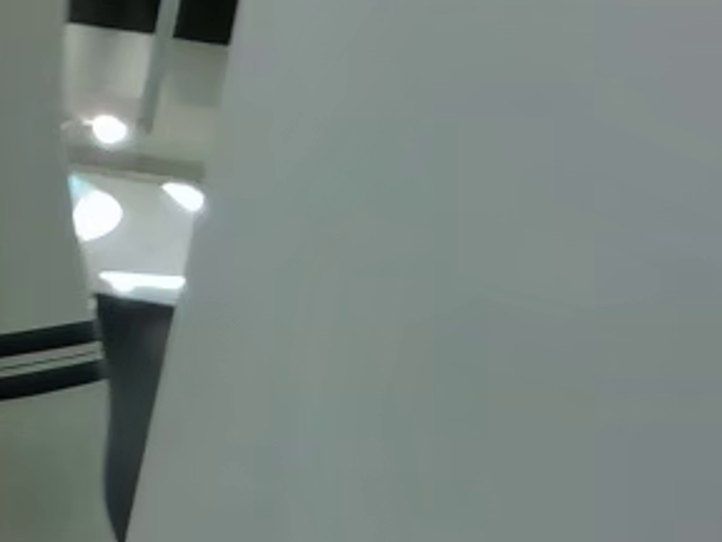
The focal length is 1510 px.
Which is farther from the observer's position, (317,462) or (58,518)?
(317,462)

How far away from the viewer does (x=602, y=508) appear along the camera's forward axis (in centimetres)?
72.0

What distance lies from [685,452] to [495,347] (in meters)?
0.103

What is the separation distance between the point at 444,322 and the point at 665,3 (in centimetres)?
18.8

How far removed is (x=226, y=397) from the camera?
755 millimetres

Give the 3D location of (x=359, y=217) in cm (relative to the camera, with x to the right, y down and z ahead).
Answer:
(-0.1, -2.7, 76.5)

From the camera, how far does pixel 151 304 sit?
4079mm

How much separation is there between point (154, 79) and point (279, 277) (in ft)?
8.165

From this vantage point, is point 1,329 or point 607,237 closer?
point 1,329

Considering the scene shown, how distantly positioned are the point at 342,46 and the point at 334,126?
0.042 metres

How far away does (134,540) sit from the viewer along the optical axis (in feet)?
2.446

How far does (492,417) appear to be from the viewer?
2.413 ft

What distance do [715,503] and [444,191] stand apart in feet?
0.653

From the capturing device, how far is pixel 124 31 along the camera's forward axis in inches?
154.08

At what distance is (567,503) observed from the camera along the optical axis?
2.370ft

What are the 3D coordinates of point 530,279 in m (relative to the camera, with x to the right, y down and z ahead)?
(0.082, 0.005, 0.747)

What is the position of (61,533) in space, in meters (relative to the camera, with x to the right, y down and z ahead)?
(-0.100, 0.088, 0.500)

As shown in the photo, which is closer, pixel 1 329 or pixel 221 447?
pixel 1 329

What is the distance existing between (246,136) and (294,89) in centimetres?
3.4

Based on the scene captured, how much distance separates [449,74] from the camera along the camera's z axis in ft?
2.540

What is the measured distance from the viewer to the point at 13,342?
0.482 meters
